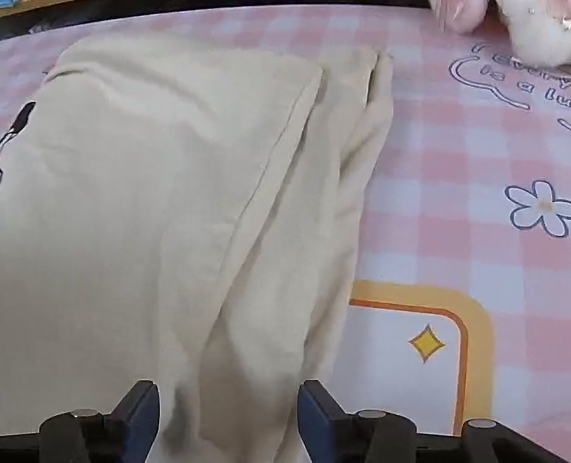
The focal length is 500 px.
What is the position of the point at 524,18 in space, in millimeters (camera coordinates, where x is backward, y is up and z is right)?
(-307, 153, 174)

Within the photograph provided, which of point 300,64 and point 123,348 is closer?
point 123,348

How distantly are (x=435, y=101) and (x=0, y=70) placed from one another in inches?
18.22

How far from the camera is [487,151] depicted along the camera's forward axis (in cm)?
27.8

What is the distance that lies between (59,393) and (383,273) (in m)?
0.158

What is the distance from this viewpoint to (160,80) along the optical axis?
331 millimetres

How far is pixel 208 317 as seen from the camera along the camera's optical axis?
202 mm

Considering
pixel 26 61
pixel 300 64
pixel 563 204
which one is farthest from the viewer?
pixel 26 61

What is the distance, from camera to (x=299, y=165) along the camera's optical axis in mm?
260

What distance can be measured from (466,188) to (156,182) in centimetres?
17.0

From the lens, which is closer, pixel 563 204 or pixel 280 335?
pixel 280 335

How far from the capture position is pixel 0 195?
27.4cm

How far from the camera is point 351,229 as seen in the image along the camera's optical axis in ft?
0.778

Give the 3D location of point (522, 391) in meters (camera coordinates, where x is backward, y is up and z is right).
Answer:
(-0.181, -0.063, 0.098)

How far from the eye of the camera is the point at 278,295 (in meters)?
0.208

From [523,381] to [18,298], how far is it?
0.243m

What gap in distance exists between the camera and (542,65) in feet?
1.054

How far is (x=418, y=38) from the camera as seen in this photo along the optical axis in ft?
1.240

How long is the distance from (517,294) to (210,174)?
0.548 ft

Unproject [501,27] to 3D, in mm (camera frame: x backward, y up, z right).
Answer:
(-378, 176, 189)

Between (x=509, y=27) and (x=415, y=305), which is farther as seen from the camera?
(x=509, y=27)

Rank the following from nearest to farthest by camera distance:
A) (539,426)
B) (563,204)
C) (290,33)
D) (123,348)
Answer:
(539,426)
(123,348)
(563,204)
(290,33)

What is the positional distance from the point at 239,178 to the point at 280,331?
0.312ft
